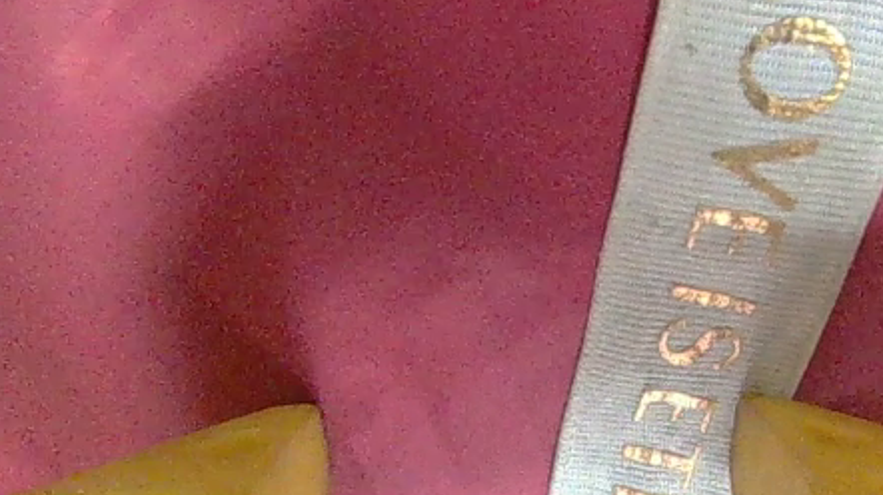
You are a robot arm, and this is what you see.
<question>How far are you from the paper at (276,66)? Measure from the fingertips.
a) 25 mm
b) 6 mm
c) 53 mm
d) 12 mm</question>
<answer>c) 53 mm</answer>
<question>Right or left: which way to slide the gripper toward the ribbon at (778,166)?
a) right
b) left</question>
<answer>a) right</answer>
